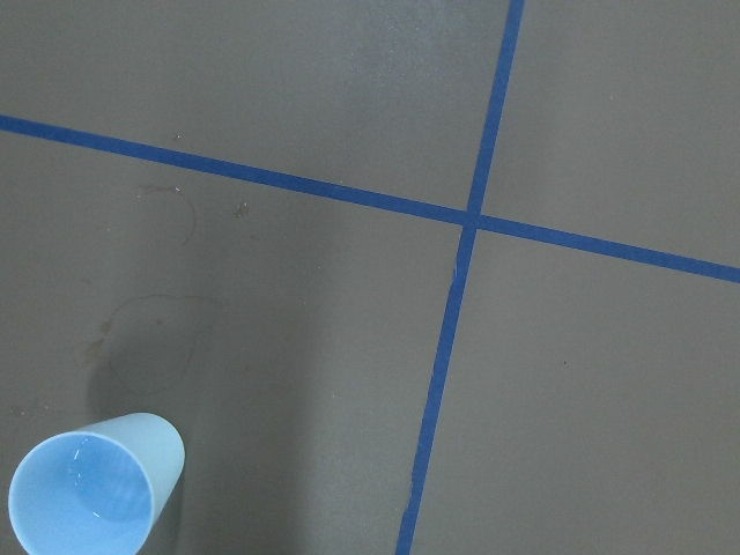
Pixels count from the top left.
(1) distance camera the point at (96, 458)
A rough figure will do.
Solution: 343 millimeters
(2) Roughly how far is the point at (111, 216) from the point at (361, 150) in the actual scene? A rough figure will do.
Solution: 174 millimeters
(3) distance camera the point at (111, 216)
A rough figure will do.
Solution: 359 millimeters
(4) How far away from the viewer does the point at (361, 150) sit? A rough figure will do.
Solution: 361 millimeters
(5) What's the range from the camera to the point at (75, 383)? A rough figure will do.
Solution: 360 millimeters
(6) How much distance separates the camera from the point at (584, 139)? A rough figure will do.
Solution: 364 millimeters
